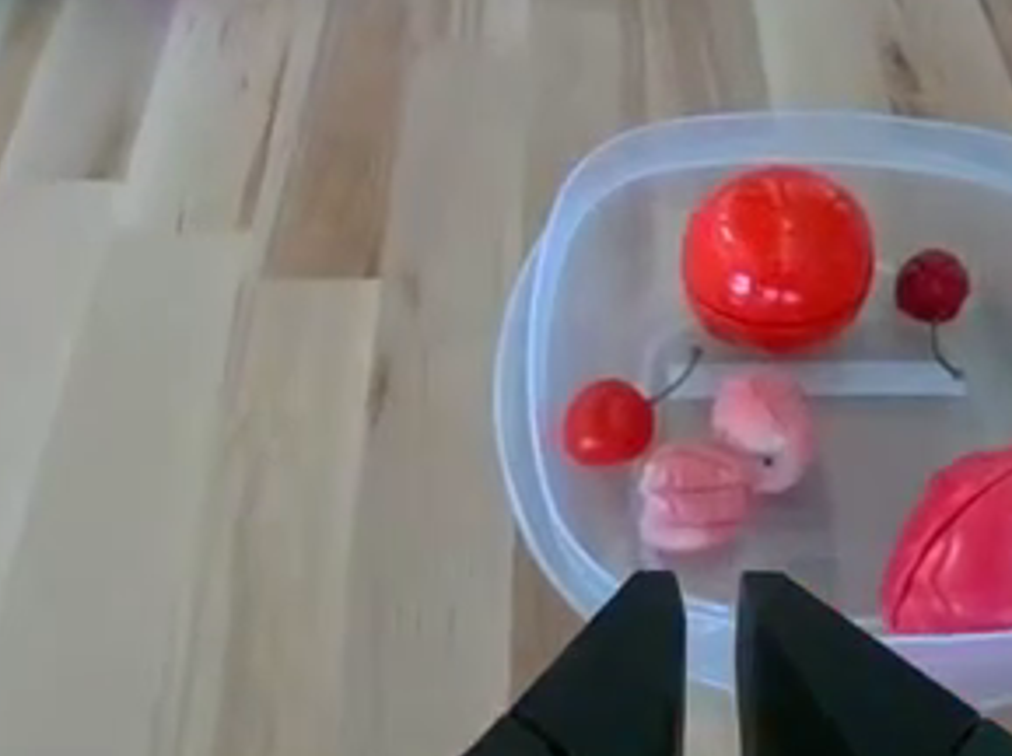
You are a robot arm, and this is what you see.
If the large red tomato at (775, 232) slid sideways at a constant speed, which way, right or left, would get it out of the photo sooner?
right
If the small cherry at (933, 278) and the large red tomato at (775, 232) were accidentally swapped, on which side of the large red tomato at (775, 232) would the small cherry at (933, 278) then be, left or right?
left
Could the gripper sweep through the whole right half of the photo and hit the small cherry at (933, 278)?
yes
